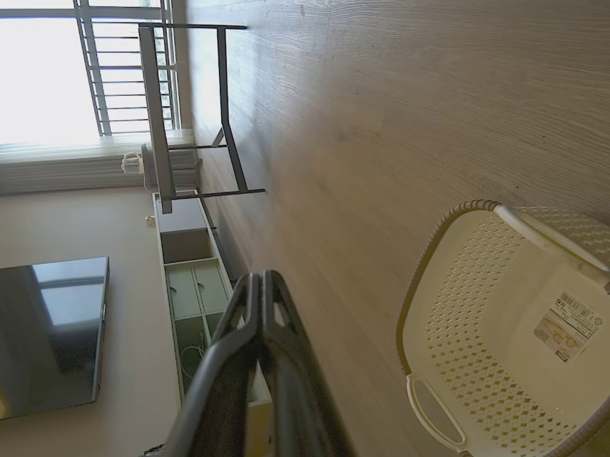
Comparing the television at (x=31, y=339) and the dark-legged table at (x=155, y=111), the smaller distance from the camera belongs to the dark-legged table.
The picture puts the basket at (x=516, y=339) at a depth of 520 millimetres.
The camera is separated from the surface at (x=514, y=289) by 489 millimetres.
